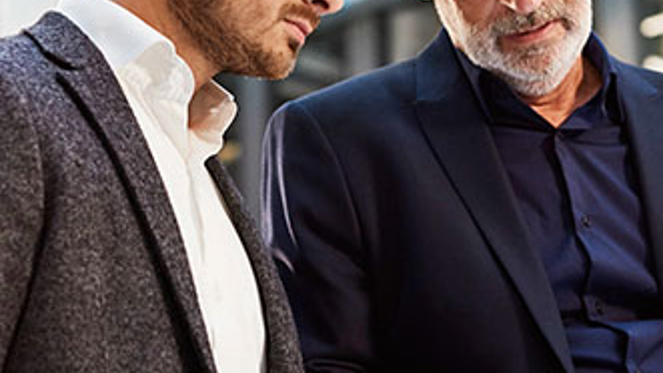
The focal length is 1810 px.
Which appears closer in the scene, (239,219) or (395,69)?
(239,219)

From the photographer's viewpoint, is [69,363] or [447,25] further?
[447,25]

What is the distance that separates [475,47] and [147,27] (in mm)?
641

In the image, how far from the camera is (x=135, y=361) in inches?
69.4

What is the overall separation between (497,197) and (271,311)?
478mm

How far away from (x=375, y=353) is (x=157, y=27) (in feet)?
1.97

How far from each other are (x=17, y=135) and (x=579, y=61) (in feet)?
3.72

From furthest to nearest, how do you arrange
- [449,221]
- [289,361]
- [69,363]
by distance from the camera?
[449,221] > [289,361] > [69,363]

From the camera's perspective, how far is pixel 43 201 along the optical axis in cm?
174

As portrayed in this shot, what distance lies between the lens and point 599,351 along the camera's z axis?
7.75 ft

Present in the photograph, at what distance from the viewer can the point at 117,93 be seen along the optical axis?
193 cm

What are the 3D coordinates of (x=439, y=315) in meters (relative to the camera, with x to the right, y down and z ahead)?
(0.14, 0.17, 2.35)

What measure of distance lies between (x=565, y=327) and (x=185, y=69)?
2.23 feet

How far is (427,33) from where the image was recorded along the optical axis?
50.5 ft

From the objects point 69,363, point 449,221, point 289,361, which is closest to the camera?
point 69,363

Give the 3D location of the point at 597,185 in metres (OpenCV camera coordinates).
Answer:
(0.37, 0.00, 2.50)

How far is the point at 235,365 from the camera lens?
1960 mm

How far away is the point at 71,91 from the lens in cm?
188

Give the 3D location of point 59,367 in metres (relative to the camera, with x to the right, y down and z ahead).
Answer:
(-0.25, 0.17, 1.70)

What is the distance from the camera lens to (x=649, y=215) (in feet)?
8.02

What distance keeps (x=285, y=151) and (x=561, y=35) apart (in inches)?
16.2

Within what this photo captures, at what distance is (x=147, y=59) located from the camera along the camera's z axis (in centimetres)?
200
